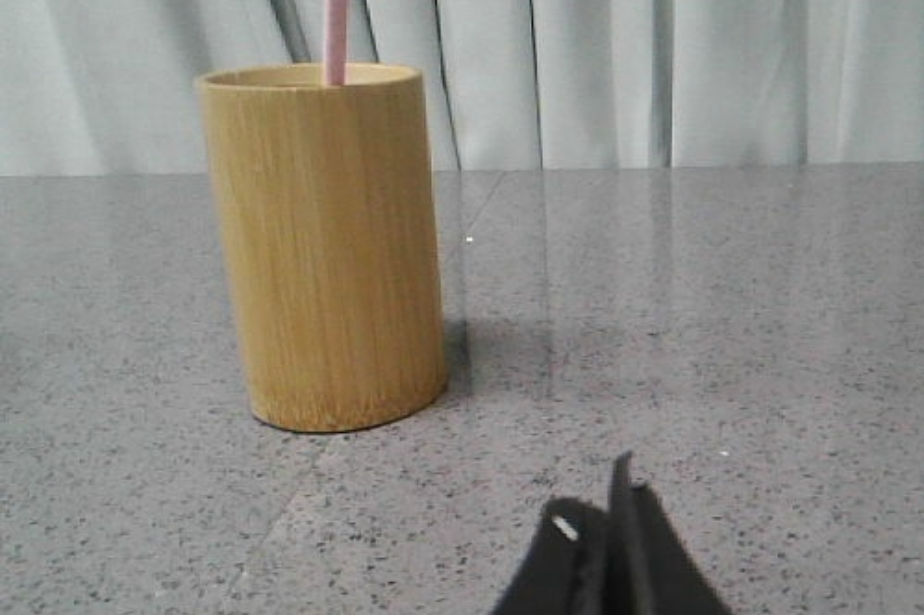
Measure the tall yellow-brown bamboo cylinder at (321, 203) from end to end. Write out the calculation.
Physical size ≈ 15.0 cm
Endpoints: (308, 65), (343, 430)
Size in pixels = √((343 − 308)² + (430 − 65)²) = 367 px
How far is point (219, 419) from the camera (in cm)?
36.7
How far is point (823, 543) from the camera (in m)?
0.28
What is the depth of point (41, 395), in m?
0.39
